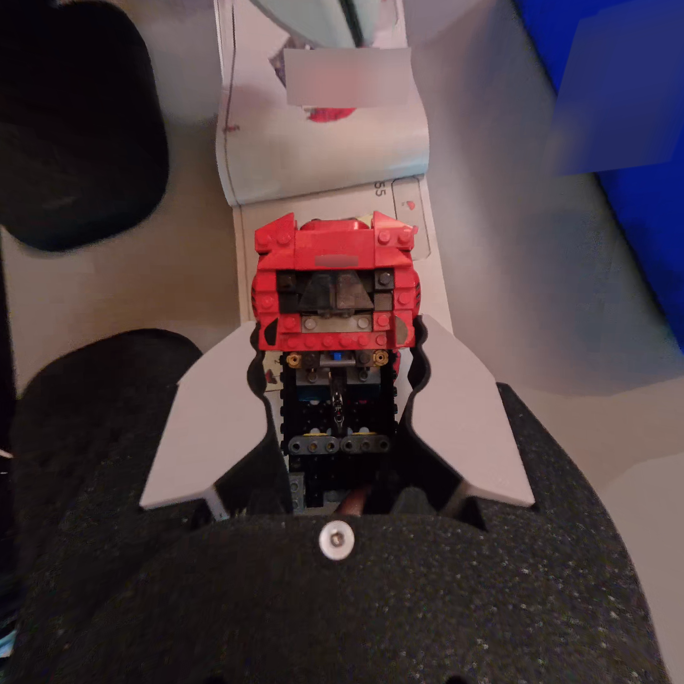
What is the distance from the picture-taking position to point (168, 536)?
5.4 cm

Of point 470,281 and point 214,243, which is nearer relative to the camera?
point 470,281

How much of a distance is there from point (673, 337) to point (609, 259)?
0.052 m

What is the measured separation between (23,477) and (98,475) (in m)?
0.171

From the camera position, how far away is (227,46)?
210mm

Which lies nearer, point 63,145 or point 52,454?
point 52,454

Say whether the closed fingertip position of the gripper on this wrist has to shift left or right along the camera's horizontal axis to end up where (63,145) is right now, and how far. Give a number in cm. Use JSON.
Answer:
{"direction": "left", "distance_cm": 18.7}

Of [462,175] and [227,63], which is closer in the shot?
[462,175]

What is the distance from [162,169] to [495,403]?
0.248 m

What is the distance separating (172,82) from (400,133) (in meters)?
0.183

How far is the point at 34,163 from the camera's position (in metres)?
0.194

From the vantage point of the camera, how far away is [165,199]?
20.2 cm

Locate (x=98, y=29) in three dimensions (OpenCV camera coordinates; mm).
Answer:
(-174, -222, 204)

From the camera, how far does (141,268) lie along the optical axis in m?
0.197

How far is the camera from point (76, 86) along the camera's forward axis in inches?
7.84

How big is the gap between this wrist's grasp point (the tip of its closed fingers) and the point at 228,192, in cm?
11.7

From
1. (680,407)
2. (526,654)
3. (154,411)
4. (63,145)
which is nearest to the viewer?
(526,654)

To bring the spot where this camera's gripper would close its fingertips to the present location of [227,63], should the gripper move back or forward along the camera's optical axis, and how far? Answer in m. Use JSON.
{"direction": "forward", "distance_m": 0.062}

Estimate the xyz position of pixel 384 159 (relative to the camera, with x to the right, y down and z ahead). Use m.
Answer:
(0.026, -0.109, 0.171)

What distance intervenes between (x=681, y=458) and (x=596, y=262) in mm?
109

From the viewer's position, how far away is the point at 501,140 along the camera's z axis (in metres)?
0.179

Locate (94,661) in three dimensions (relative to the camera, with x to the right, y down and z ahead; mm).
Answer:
(-33, 42, 38)

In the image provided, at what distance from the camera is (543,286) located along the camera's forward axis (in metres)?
0.165

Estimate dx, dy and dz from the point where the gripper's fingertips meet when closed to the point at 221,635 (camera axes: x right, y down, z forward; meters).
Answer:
(-0.016, 0.051, -0.104)

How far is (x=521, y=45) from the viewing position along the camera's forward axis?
18.5cm

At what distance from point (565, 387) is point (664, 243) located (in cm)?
8.1

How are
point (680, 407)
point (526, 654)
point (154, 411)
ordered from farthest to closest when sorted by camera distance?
1. point (680, 407)
2. point (154, 411)
3. point (526, 654)
